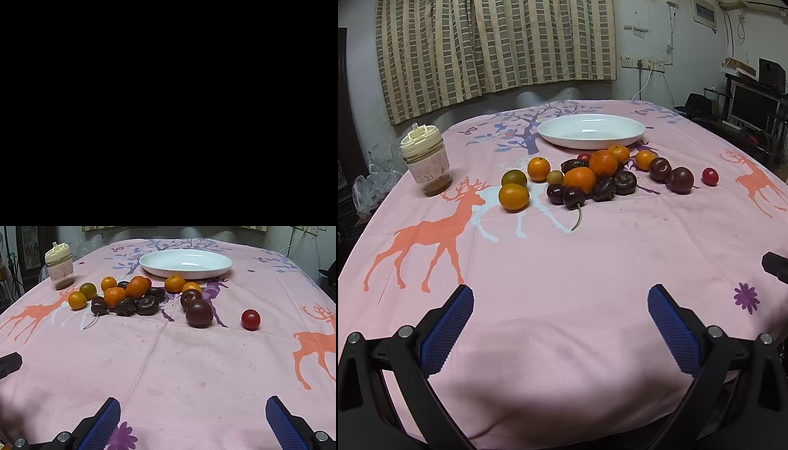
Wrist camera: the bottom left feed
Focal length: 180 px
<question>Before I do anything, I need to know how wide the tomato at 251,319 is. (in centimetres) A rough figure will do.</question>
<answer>It measures about 3 centimetres.</answer>
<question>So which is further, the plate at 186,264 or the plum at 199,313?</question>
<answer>That's the plate.</answer>
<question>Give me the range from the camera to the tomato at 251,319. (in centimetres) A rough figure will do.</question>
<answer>The tomato at 251,319 sits about 26 centimetres away.</answer>
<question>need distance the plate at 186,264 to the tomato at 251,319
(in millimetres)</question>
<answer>Around 331 millimetres.</answer>
